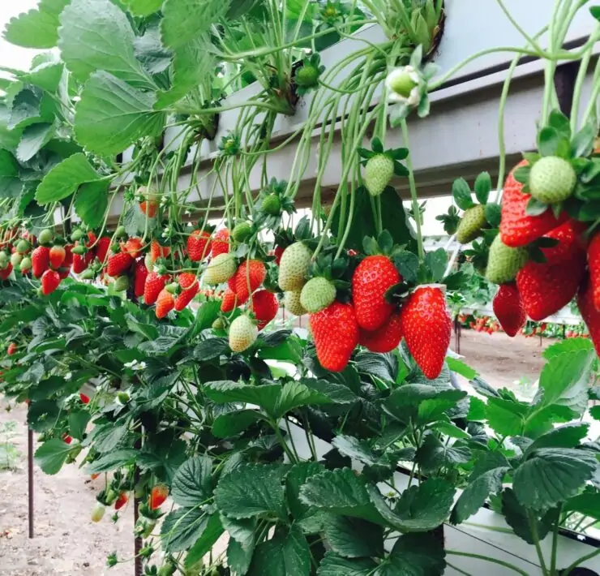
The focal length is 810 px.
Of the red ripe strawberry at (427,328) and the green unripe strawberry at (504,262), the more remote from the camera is the red ripe strawberry.
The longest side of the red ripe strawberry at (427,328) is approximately 6 cm.
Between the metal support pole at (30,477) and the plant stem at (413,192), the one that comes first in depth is the plant stem.
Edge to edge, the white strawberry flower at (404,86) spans 2 cm.
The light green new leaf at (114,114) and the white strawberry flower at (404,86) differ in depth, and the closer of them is the white strawberry flower.
